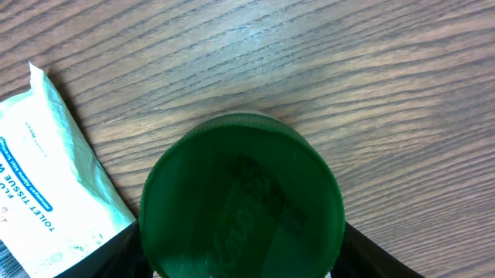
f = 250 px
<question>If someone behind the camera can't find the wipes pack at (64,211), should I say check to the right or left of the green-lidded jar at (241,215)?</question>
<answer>left</answer>
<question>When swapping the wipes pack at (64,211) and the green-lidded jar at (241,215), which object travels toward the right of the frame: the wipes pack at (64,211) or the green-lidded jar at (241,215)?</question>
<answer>the wipes pack</answer>
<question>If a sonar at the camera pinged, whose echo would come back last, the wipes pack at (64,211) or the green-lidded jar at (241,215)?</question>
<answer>the wipes pack</answer>
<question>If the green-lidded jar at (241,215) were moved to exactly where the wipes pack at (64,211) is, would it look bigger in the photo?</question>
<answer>no</answer>
